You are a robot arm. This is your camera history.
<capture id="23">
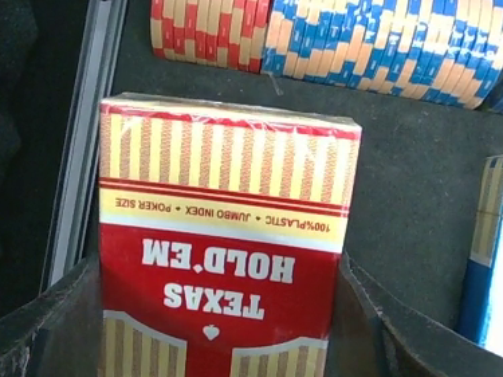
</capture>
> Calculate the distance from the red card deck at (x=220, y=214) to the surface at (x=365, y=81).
Estimated: 6.3 centimeters.
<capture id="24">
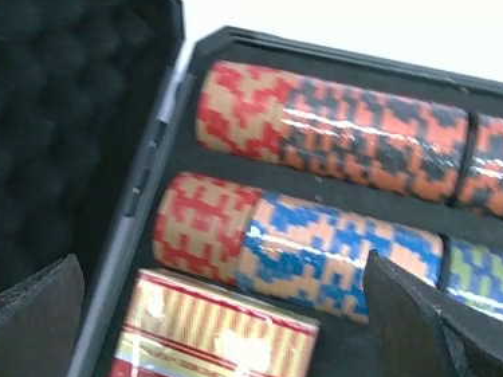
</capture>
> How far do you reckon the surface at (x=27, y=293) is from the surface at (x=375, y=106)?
I'd say 14.0 centimeters.
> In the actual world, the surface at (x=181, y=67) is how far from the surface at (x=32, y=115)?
Just about 7.1 centimeters.
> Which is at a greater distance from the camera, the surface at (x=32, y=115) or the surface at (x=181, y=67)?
The surface at (x=181, y=67) lies farther out.
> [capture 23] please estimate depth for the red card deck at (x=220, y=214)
Depth: 13.4 centimeters.
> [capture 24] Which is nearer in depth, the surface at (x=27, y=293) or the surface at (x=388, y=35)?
I'd say the surface at (x=27, y=293).
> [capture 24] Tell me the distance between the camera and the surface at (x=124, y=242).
The camera is 21.4 centimeters from the surface at (x=124, y=242).
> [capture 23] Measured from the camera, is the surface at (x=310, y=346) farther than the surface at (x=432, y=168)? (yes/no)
No
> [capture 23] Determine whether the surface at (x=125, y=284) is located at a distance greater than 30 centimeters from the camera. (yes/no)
No
